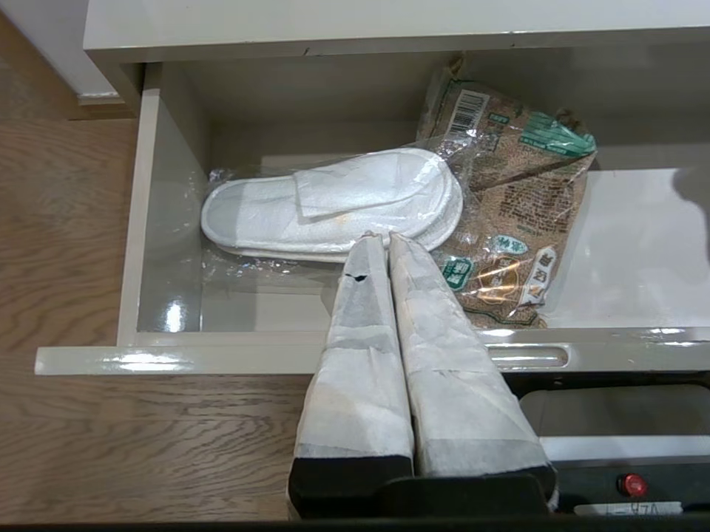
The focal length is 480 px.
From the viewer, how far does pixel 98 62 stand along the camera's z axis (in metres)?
0.384

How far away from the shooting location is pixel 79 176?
1.005 meters

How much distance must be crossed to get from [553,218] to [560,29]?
0.633 ft

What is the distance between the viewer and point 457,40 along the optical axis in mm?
373

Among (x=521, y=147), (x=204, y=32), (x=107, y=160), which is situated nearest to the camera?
(x=204, y=32)

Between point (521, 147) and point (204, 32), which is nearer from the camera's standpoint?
point (204, 32)

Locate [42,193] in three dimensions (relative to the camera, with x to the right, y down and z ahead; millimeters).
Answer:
(-660, -152, 996)

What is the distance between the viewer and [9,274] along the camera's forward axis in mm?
949

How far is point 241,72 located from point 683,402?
0.674 metres

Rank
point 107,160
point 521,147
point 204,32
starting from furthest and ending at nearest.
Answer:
point 107,160 → point 521,147 → point 204,32

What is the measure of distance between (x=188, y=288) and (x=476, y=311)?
294mm

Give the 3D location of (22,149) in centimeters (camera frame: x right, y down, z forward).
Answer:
(-72.4, -25.4, 102.6)

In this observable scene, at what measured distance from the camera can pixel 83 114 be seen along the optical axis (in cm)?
102.7

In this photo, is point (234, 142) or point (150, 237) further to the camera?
point (234, 142)

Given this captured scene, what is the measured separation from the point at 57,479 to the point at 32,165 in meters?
0.646

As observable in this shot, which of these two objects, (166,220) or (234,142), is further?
(234,142)

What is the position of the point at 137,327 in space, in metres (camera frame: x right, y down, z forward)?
(-0.172, 0.049, 0.375)

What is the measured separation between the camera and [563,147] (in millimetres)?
490

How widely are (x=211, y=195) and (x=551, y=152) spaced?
1.202ft

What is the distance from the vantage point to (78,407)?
0.875m

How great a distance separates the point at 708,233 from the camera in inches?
21.69

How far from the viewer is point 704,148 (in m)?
0.571

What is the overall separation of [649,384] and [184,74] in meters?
0.686
